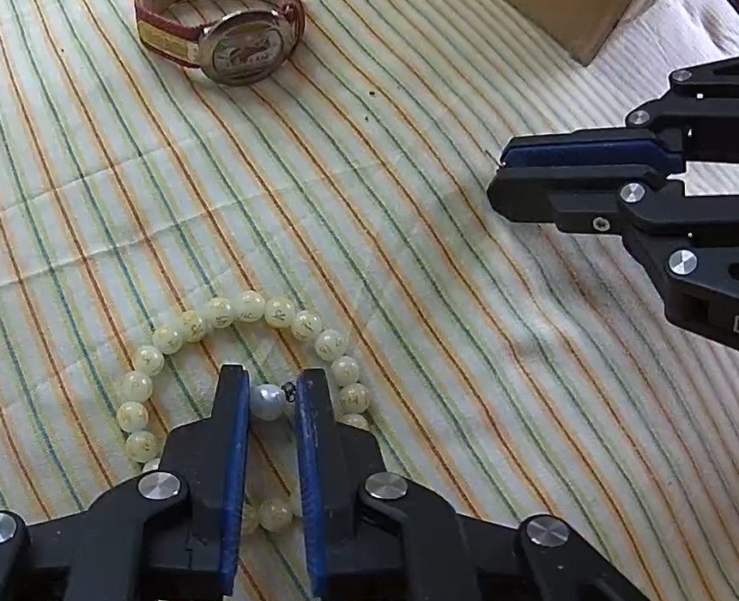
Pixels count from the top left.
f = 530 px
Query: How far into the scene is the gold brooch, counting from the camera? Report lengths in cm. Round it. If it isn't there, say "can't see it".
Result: can't see it
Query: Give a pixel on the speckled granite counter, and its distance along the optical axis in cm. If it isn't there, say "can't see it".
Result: can't see it
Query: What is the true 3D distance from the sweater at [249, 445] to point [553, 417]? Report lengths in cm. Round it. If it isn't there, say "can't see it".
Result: can't see it
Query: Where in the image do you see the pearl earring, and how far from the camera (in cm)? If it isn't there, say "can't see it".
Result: [266, 401], 12 centimeters
